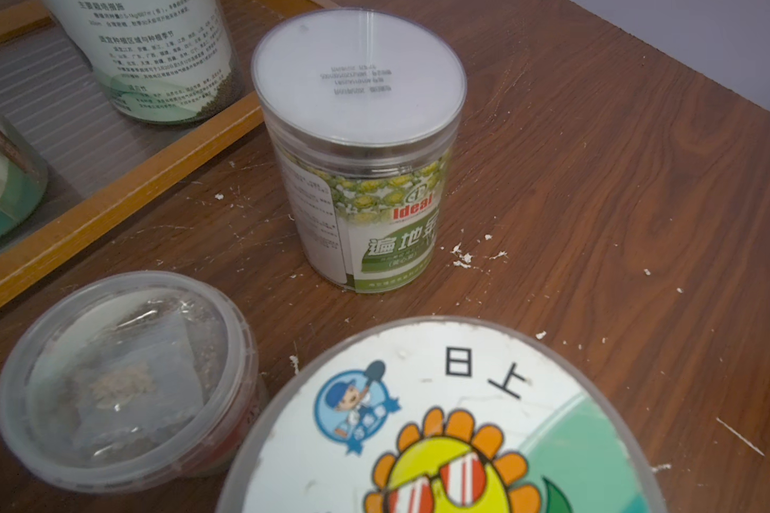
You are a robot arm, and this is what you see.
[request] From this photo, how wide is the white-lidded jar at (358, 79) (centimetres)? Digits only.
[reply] 7.7
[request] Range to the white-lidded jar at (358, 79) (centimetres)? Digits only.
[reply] 14.2
